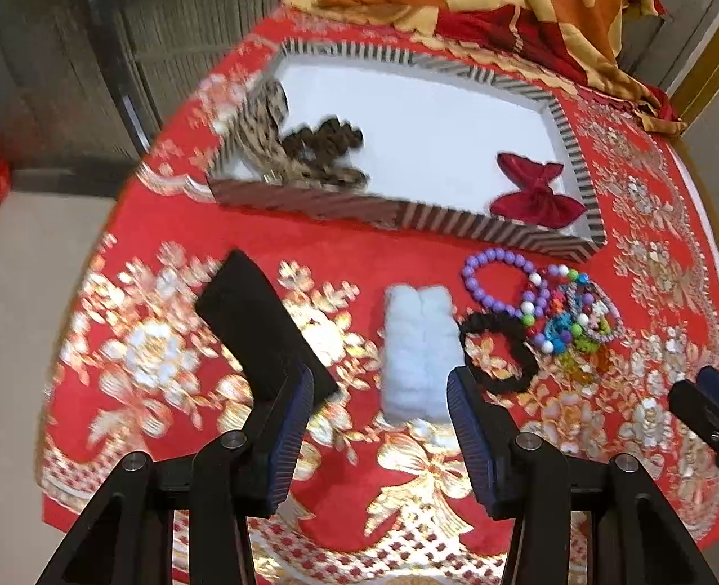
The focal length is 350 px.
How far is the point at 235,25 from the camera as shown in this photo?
0.68 m

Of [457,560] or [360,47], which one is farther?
[360,47]

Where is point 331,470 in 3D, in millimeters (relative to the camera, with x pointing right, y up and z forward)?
(-18, -111, 197)

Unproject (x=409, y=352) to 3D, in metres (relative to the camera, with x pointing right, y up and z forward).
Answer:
(0.028, -0.034, 0.193)

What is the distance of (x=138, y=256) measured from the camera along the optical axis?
239 millimetres

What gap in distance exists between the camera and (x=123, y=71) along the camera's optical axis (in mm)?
776

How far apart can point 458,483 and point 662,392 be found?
23.1 cm

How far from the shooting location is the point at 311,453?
20.1 cm

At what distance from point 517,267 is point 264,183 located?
208 mm

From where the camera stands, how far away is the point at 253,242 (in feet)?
0.83

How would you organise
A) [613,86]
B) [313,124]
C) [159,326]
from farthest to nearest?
[613,86], [313,124], [159,326]

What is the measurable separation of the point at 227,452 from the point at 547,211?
0.946 ft

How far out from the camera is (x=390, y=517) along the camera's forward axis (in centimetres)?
18.6

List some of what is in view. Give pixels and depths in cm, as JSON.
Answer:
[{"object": "pale blue fluffy scrunchie", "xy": [420, 355], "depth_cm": 19.2}]

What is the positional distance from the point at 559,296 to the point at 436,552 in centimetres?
21.0

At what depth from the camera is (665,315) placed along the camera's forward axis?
0.26 metres

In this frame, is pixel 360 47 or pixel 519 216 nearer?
pixel 519 216

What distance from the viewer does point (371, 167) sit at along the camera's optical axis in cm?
29.0
